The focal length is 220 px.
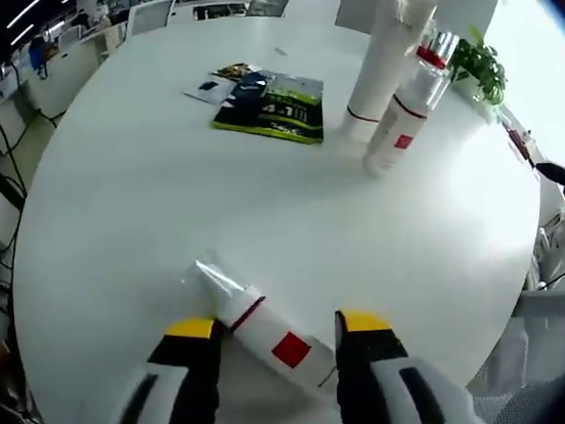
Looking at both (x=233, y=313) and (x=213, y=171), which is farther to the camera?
(x=213, y=171)

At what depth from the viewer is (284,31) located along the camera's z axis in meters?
0.482

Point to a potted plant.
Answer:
(477, 67)

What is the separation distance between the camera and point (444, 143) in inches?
10.91

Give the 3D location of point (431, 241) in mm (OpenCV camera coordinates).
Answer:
(145, 28, 172)

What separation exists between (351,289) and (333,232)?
1.78 inches

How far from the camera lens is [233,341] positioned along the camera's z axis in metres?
0.114

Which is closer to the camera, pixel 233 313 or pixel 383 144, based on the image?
pixel 233 313

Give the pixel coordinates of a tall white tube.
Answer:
(383, 62)

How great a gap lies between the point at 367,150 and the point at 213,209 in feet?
0.492

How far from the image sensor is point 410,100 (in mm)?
125

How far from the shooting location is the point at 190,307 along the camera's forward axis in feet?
0.396

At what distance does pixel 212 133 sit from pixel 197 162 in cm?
4.1

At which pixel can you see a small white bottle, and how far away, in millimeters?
[262, 334], 98 millimeters

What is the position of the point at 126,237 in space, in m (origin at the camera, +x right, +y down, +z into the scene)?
(-0.121, 0.019, 0.135)

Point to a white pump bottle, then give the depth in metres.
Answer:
(406, 119), 0.136 metres

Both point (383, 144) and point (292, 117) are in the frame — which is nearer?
point (383, 144)

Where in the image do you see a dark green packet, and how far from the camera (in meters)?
[274,107], 0.230 meters

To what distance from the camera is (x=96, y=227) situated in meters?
0.133

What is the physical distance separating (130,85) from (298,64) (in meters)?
0.300

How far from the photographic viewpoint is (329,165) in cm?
19.7

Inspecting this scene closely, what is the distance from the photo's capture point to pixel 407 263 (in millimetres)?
157
